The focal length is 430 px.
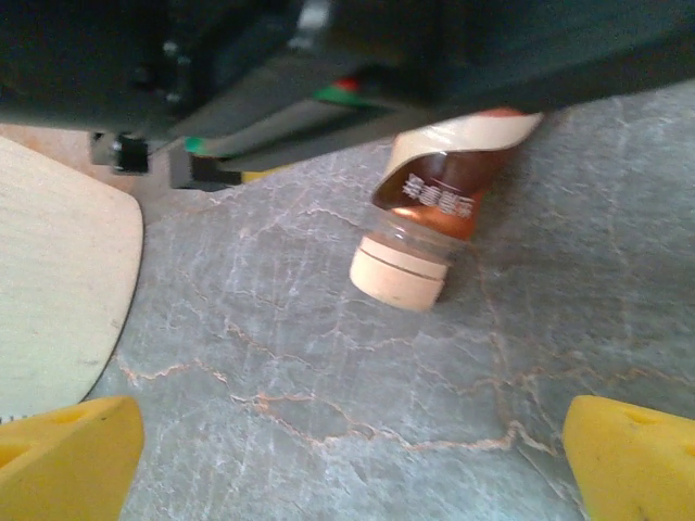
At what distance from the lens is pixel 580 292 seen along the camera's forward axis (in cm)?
12.6

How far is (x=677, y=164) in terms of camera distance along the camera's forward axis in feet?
0.391

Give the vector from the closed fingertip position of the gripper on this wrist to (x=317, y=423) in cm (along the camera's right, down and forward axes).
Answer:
(-1.5, 3.5, 8.6)

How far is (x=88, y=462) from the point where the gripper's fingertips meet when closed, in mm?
51

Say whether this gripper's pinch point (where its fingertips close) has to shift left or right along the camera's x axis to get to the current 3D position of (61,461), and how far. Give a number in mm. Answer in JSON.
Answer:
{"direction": "left", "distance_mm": 48}

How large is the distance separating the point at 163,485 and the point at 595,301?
0.805ft

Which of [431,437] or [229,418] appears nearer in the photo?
[431,437]

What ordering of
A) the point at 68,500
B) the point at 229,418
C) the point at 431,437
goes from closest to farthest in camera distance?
the point at 68,500 < the point at 431,437 < the point at 229,418

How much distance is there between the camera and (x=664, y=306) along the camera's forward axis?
4.40 inches

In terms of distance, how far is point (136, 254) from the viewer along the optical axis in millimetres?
362

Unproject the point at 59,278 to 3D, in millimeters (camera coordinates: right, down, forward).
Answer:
(-217, 16, 312)

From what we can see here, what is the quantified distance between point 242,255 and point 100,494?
0.608 feet

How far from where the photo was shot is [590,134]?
138 mm

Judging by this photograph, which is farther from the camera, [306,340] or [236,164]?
[306,340]

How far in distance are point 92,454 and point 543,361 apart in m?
0.117

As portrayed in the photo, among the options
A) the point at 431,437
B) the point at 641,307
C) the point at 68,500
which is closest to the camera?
the point at 68,500

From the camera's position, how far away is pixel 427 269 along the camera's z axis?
14.4 centimetres

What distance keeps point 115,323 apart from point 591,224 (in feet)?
1.139

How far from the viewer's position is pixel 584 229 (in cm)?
13.1

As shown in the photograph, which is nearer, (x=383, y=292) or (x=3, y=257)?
(x=383, y=292)

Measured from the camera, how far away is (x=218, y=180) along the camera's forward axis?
12.8cm

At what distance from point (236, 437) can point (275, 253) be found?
0.097m

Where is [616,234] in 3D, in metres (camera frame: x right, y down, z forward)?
(0.078, -0.006, 0.124)

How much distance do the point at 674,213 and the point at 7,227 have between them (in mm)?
376

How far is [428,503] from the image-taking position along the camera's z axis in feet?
0.452

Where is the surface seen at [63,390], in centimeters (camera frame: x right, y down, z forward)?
(-23.6, 10.9, 34.4)

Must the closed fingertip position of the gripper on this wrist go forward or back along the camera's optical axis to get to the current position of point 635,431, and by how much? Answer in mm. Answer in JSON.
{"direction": "back", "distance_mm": 20}
